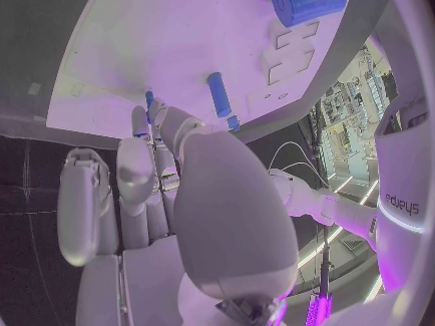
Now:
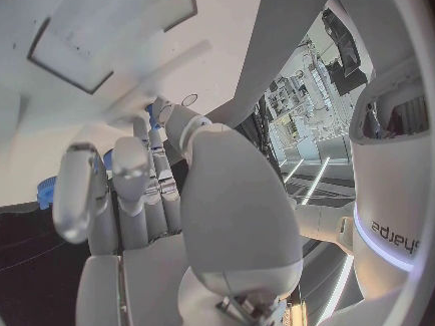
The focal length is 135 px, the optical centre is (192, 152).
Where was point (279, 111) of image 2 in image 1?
[333, 119]
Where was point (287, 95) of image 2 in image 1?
[342, 102]
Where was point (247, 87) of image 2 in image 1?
[310, 92]
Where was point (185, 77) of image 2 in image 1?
[286, 84]
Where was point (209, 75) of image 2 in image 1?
[295, 84]
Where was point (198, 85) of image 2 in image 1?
[288, 88]
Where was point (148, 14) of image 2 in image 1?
[295, 67]
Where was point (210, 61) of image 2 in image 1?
[298, 78]
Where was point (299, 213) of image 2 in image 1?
[339, 204]
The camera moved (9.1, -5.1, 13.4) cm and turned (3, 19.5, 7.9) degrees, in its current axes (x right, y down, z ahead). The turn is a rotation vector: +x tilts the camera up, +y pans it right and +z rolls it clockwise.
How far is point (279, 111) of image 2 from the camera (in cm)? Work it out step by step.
Same point in image 1: (333, 119)
Lens distortion: too large to triangulate
Estimated depth ≈ 275.3 cm
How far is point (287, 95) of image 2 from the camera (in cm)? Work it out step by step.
Same point in image 1: (342, 102)
Lens distortion: too large to triangulate
Estimated depth ≈ 249.5 cm
